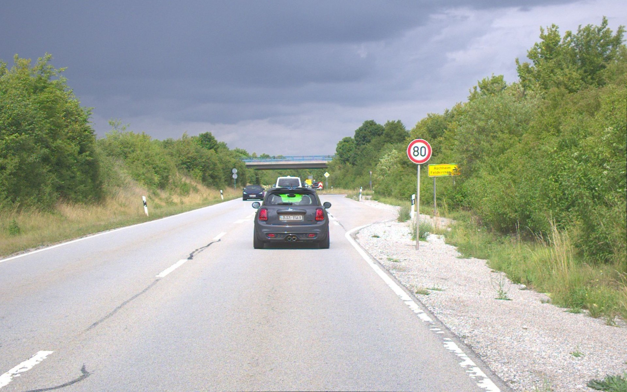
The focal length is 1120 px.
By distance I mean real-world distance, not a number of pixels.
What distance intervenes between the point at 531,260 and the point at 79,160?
1312 inches

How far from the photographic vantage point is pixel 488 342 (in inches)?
432

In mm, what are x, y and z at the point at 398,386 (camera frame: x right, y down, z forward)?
(655, 1444, 8372)

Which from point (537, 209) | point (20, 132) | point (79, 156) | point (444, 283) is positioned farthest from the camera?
point (79, 156)

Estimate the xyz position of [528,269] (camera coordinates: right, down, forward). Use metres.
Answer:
(4.04, 1.43, 20.83)

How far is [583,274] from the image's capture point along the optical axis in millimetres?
18963

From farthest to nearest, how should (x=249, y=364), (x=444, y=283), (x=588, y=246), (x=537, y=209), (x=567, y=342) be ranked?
1. (x=537, y=209)
2. (x=588, y=246)
3. (x=444, y=283)
4. (x=567, y=342)
5. (x=249, y=364)

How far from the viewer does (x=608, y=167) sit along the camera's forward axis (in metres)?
23.1

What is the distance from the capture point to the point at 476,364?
9356 millimetres

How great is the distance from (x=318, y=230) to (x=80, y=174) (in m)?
28.5

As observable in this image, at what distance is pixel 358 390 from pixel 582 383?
2.02m

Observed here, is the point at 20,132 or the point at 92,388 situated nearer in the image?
the point at 92,388

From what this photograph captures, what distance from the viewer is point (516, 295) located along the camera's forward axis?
55.7 feet

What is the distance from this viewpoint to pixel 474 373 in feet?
29.3

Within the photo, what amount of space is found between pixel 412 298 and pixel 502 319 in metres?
1.66

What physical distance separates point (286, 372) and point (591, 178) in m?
15.0

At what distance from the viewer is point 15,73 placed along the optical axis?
44607 millimetres

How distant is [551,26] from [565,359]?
4552 cm

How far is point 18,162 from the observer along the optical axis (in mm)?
40090

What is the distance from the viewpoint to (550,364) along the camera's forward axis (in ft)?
32.5

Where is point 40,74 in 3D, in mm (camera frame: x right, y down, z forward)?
(-11753, -5032, 48491)

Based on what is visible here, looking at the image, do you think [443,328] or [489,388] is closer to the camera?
[489,388]
